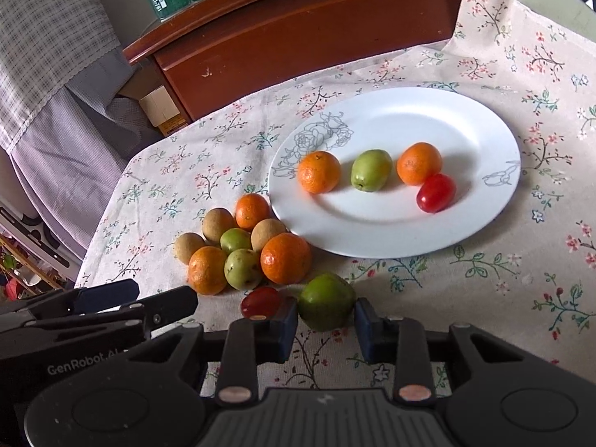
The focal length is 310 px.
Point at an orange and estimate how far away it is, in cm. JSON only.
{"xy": [421, 161], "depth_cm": 19.3}
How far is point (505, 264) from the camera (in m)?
0.161
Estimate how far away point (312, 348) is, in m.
0.169
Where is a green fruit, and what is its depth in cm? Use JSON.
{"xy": [325, 304], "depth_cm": 14.0}
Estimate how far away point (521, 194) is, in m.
0.184
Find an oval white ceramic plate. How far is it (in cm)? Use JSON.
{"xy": [350, 222], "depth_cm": 20.8}
